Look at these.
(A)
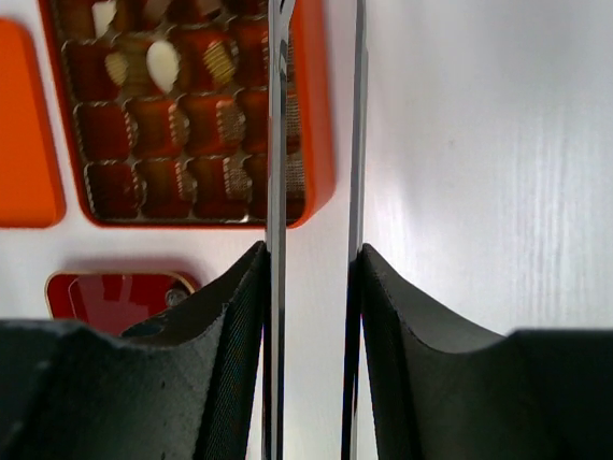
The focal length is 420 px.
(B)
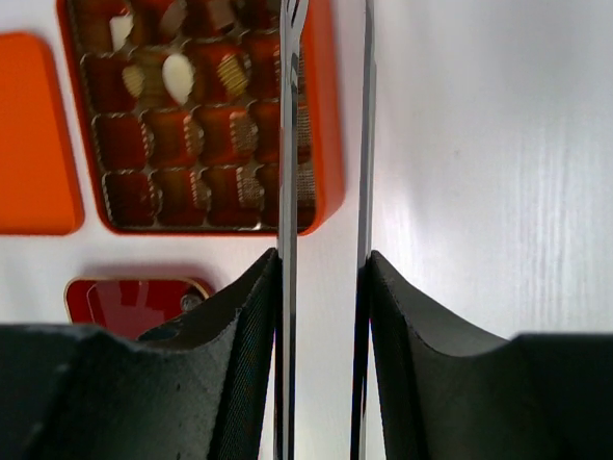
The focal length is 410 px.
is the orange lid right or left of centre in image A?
Left
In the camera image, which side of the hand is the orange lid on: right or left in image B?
Left
